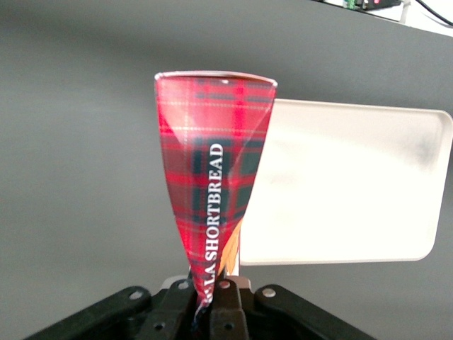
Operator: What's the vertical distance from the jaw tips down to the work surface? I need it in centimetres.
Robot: The tips are 25.8 cm up.
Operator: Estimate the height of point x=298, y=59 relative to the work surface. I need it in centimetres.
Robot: Its height is 0.0 cm.
